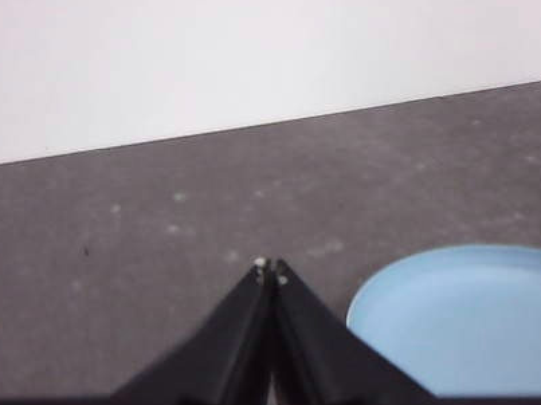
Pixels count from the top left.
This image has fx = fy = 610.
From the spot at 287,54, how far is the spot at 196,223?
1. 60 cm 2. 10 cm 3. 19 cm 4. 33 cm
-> 4. 33 cm
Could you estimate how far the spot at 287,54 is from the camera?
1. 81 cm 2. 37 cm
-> 1. 81 cm
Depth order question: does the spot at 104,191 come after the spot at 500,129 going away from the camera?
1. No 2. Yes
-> 1. No
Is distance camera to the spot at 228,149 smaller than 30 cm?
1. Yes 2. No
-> 2. No
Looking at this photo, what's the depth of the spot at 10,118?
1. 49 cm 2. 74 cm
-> 2. 74 cm
